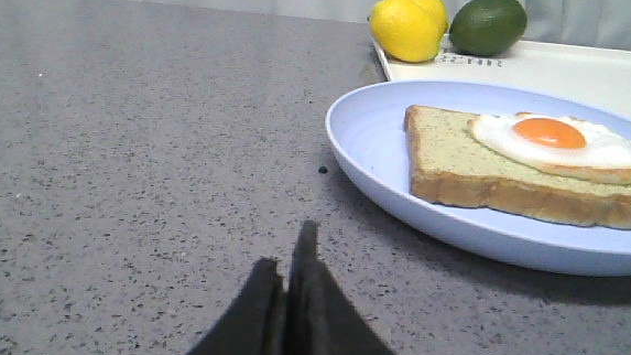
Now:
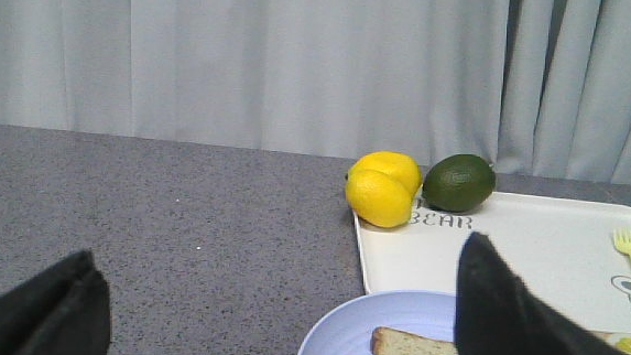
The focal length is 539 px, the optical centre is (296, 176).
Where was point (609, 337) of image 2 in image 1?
out of view
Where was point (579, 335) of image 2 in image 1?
on the gripper
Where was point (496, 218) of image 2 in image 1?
[525, 61]
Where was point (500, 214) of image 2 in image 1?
[529, 59]
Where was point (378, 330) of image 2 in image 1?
[411, 107]
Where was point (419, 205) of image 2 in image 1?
[445, 51]
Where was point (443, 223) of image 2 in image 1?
[471, 62]
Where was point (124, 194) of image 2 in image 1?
[136, 34]
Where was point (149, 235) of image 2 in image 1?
[163, 59]
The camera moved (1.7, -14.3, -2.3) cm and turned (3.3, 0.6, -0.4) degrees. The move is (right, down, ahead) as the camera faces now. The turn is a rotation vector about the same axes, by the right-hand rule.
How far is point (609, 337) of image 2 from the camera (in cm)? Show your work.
In image 1: out of view, so can't triangulate
Depth by eye ≈ 44.3 cm
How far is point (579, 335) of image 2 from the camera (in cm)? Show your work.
In image 1: it moves with the camera, so can't triangulate
Depth by eye ≈ 7.6 cm
